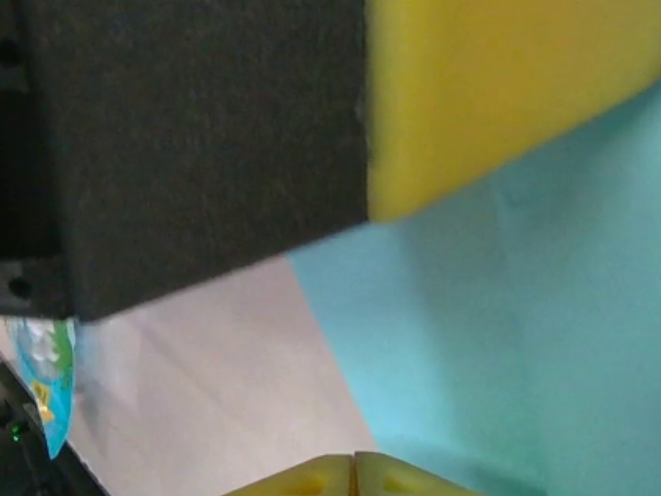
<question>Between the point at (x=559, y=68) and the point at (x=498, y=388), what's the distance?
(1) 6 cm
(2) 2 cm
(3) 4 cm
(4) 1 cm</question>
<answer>1</answer>
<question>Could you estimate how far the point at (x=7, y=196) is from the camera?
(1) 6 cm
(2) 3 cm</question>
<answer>1</answer>
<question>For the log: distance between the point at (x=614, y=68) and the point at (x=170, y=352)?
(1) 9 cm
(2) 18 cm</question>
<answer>2</answer>
